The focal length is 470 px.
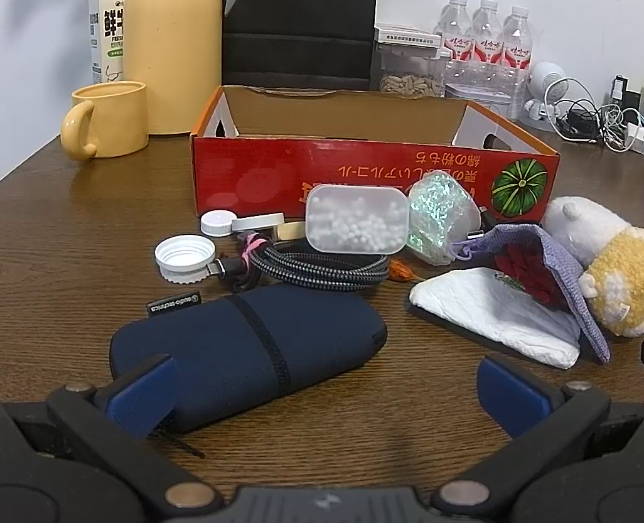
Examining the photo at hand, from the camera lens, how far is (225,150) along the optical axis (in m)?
0.348

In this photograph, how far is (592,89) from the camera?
0.836 metres

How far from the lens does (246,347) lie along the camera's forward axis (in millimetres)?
215

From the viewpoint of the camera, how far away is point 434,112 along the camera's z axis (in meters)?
0.581

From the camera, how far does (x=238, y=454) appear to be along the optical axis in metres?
0.196

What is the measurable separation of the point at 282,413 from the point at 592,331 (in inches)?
7.18

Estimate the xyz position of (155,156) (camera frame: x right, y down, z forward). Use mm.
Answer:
(-195, -121, 515)

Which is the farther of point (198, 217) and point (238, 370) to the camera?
point (198, 217)

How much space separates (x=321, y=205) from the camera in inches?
11.56

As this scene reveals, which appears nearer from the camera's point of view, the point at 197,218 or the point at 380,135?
the point at 197,218

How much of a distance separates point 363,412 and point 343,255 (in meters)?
0.131

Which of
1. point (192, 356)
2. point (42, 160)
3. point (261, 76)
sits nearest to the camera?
point (192, 356)

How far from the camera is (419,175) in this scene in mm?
382

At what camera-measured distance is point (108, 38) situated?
0.580 m

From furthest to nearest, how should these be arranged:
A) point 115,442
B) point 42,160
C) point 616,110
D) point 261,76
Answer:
point 616,110
point 261,76
point 42,160
point 115,442

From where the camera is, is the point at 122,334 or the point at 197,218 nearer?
the point at 122,334

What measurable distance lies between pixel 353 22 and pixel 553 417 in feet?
2.302

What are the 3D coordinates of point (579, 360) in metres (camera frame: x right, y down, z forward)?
(0.161, 0.063, 0.257)

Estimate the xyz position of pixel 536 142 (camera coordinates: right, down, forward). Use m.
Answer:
(0.216, -0.119, 0.427)

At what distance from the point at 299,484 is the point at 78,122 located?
438mm

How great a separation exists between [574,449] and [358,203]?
0.235 meters

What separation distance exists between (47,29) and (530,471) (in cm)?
98.0

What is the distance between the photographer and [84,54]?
2.448 feet
